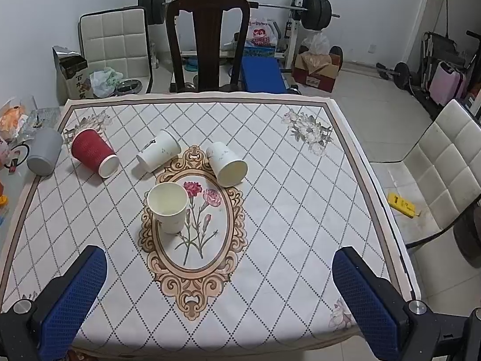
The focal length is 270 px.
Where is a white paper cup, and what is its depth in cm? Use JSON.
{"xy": [229, 168], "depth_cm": 56.1}
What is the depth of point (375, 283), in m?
0.082
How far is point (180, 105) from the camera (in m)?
0.790
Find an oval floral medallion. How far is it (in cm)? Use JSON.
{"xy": [192, 264], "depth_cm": 48.0}
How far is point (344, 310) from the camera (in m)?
0.417
